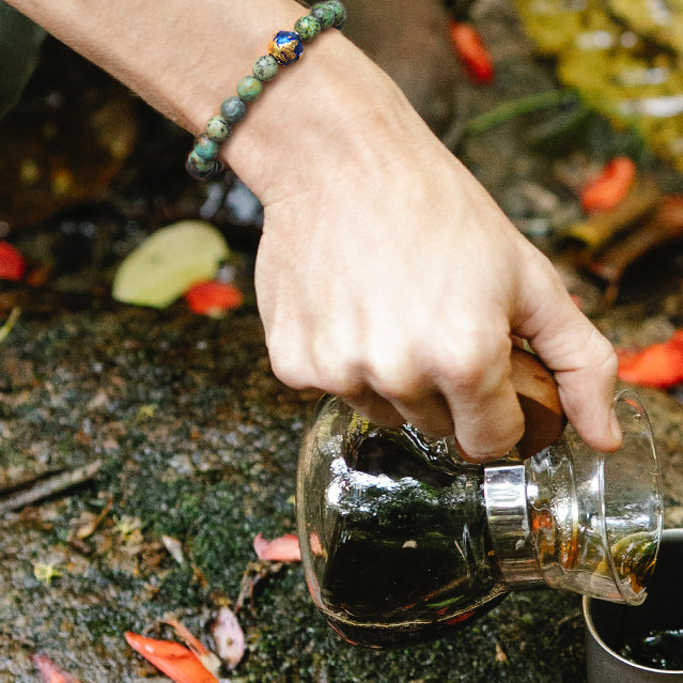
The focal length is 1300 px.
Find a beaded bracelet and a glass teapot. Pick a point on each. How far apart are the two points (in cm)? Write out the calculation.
Beaded bracelet: pixel (257, 82), depth ≈ 42.3 cm
Glass teapot: pixel (470, 516), depth ≈ 45.3 cm
Offset in the image plane ≈ 16.2 cm
Depth offset = 45.3 - 42.3 = 3.0 cm
Distance = √(offset in the image plane² + depth offset²) = √(16.2² + 3.0²) = 16.5 cm
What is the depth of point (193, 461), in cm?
59.1
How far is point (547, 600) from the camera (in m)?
0.550
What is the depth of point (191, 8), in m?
0.424
